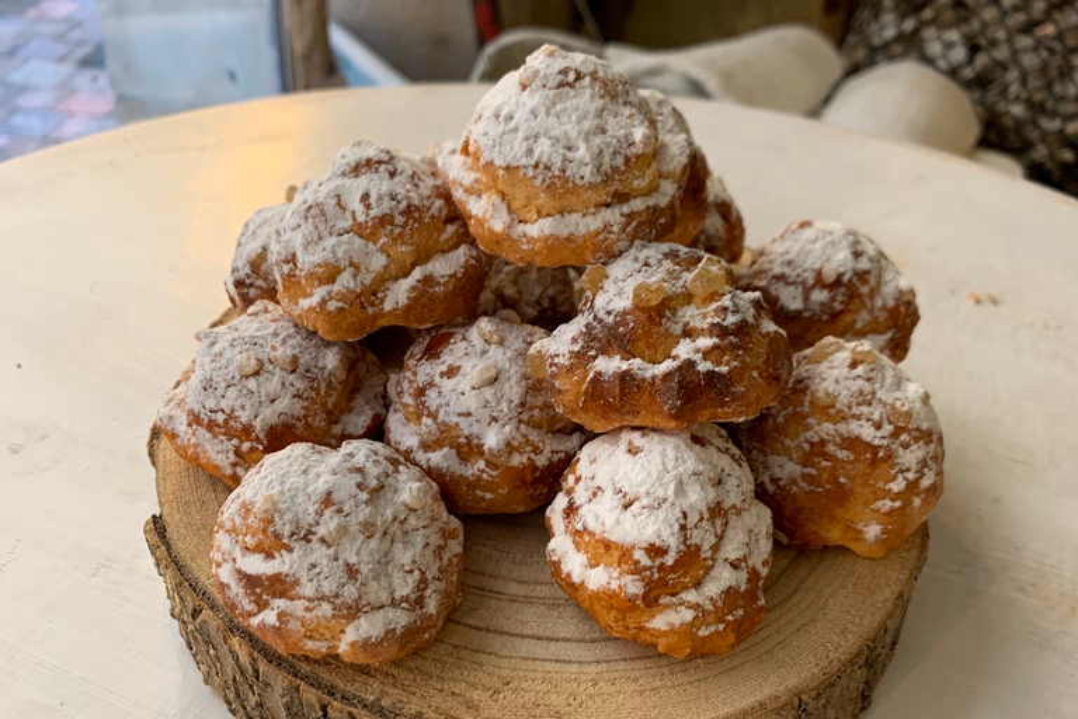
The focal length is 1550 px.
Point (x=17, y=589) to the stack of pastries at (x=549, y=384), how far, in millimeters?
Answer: 171
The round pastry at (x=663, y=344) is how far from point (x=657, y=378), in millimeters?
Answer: 10
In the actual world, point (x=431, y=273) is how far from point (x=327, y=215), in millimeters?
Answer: 31
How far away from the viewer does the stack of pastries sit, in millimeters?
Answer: 393
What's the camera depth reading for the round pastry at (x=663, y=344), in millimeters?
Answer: 381
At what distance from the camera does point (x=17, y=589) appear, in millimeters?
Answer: 445
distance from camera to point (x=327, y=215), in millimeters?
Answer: 406
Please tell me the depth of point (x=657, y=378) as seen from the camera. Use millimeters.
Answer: 376
